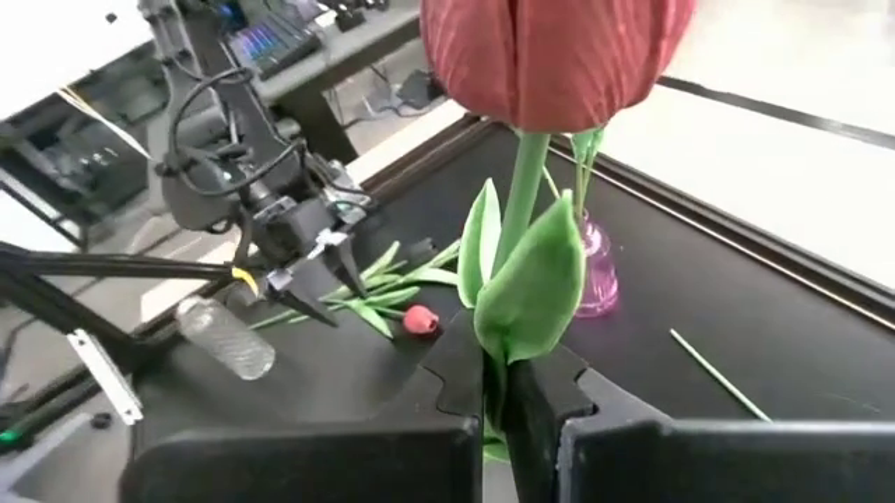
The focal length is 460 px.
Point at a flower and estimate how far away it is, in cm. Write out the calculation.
Position in the image: (421, 320)
Edges: (403, 319), (438, 319)
Size in pixels = 438 - 403 = 35 px
Actual size: about 4.3 cm
Depth = focal length * actual size / size in pixels = 460 * 4.3 / 35 = 56.5 cm
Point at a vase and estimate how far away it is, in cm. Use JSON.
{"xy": [597, 302], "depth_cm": 48.5}
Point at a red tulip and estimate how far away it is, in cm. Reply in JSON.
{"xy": [546, 63], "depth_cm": 7.1}
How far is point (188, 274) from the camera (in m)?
0.676
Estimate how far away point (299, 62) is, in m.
1.009
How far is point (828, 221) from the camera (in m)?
1.442
